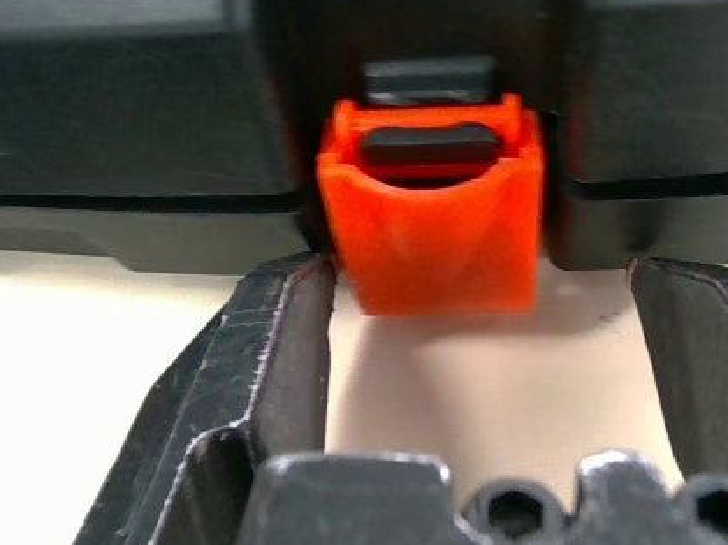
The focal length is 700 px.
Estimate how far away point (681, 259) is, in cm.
10.9
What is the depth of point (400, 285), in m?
0.096
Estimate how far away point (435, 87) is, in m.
0.082
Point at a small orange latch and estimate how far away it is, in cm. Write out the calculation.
Location: (429, 187)
Endpoints: (325, 209), (540, 202)
Size in the image = sqrt((540 - 325)^2 + (209 - 202)^2) = 215 px
Physical size: about 2.6 cm
Depth = focal length * physical size / size in the image = 700 * 2.6 / 215 = 8.5 cm
